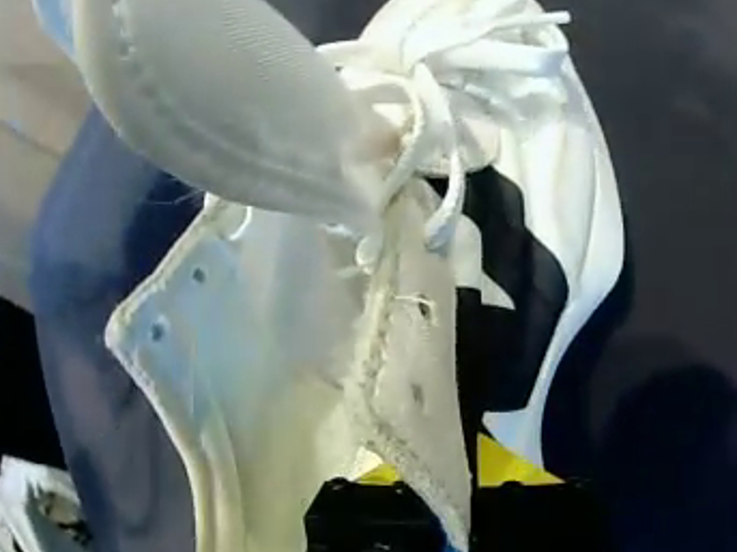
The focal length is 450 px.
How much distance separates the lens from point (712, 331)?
14.9 centimetres

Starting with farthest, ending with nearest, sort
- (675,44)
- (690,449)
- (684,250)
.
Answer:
(675,44) → (684,250) → (690,449)

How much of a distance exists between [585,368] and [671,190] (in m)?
0.09

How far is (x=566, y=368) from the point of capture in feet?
0.60

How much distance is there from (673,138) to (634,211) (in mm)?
46

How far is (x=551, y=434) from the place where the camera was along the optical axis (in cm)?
17.7

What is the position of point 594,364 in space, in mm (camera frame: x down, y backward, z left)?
(39, -175, -96)

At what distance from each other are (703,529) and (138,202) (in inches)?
20.60

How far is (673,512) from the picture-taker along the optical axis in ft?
0.45

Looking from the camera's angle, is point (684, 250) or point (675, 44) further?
point (675, 44)

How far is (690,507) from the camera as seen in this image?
5.30 inches

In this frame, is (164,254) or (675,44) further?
(164,254)

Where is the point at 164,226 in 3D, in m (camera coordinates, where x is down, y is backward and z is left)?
(-0.044, -0.388, 0.191)

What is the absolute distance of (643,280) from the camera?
0.17 meters

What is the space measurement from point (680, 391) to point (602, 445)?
0.04 meters

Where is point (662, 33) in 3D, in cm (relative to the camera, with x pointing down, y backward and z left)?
(-14.3, -19.2, -16.2)

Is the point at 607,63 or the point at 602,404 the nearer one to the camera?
the point at 602,404

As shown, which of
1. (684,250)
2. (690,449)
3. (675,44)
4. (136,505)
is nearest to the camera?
(690,449)

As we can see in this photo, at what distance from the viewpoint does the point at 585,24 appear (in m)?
0.22

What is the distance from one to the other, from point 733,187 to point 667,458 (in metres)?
0.13

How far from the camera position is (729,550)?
118 mm

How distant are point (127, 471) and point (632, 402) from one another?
1.294 ft

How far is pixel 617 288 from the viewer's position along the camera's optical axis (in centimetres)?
17.8
